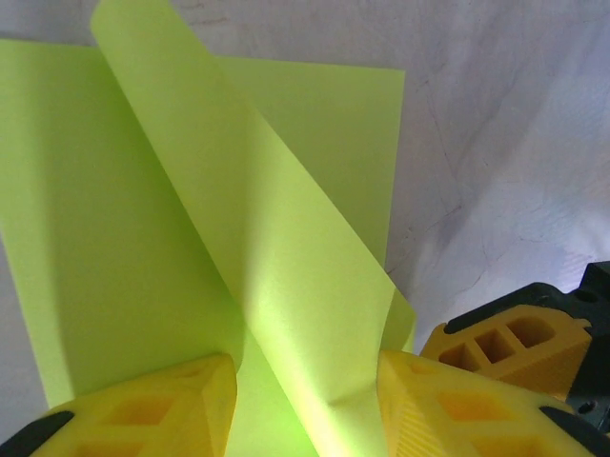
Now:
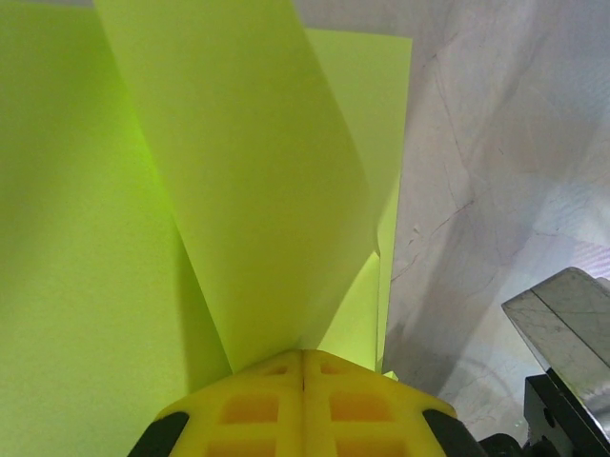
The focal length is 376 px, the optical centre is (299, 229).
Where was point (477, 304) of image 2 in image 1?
[465, 301]
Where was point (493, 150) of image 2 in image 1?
[478, 162]
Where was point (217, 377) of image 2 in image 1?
moved
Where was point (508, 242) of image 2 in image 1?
[494, 245]
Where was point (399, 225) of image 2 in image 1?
[395, 224]
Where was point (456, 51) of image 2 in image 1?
[445, 78]
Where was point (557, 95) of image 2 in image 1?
[537, 114]
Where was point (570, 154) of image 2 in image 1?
[552, 167]
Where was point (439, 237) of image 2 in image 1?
[430, 237]
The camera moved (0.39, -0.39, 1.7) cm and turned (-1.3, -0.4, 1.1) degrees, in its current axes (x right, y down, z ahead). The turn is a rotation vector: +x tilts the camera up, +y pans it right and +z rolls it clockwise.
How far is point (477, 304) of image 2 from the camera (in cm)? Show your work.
Same point in image 1: (465, 301)
Lens distortion: small
With the camera's turn undone = (465, 301) rotated by (1.3, 0.4, -1.1) degrees = (469, 289)
Parallax in y = 289 - 304 = -15 px
Pixels from centre = 289 - 229 = 60 px
Depth = (focal length * move down - pixels from centre * move ahead) / parallax = (376 * (-0.39) - 60 * 1.7) / (-15) = (-146.64 - 102) / (-15) = -248.64 / (-15) = 16.6 cm
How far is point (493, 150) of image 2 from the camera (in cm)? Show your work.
Same point in image 1: (478, 162)
Lens distortion: small
With the camera's turn undone = (478, 162) rotated by (1.3, 0.4, -1.1) degrees = (481, 149)
Parallax in x = 481 - 493 = -12 px
Pixels from centre = 481 - 299 = 182 px
Depth = (focal length * move right - pixels from centre * move ahead) / parallax = (376 * 0.39 - 182 * 1.7) / (-12) = (146.64 - 309.4) / (-12) = -162.76 / (-12) = 13.6 cm
